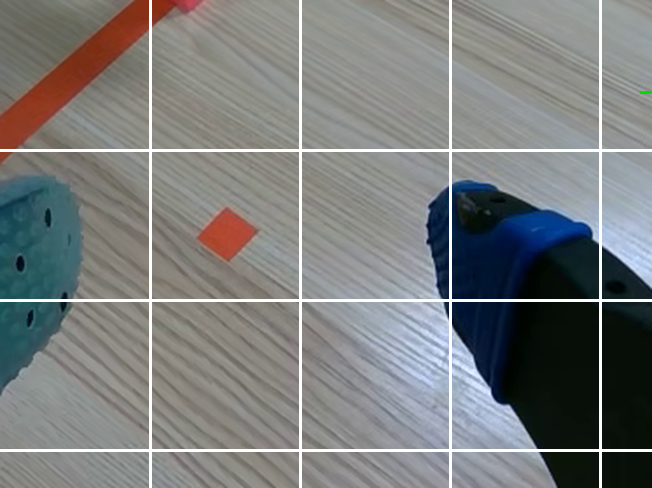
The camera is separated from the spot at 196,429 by 0.271 m.
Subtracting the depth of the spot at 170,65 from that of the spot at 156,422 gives -0.070 m.
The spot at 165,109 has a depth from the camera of 0.330 m.
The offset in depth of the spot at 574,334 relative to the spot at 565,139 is -0.242 m.
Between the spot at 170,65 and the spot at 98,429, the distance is 0.178 m.
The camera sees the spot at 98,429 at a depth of 0.268 m.
